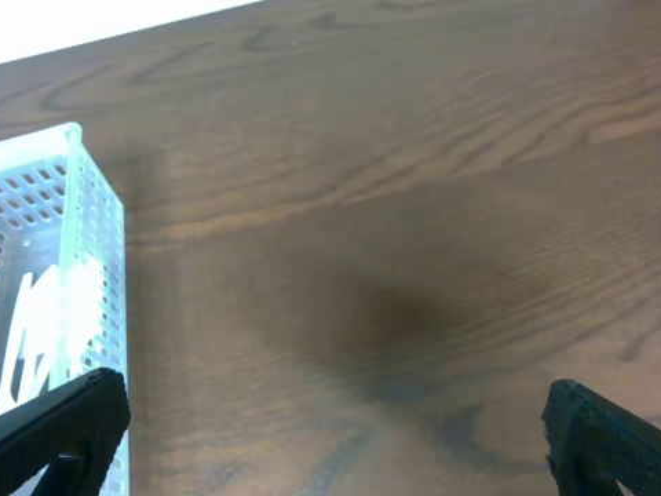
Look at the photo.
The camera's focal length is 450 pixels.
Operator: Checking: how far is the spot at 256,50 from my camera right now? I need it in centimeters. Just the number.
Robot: 50.8
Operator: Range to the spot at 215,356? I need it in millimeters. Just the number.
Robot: 324
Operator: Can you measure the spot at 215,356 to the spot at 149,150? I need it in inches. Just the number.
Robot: 9.1
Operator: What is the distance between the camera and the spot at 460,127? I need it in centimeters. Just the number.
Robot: 41.2
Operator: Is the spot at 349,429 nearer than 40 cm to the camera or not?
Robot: Yes
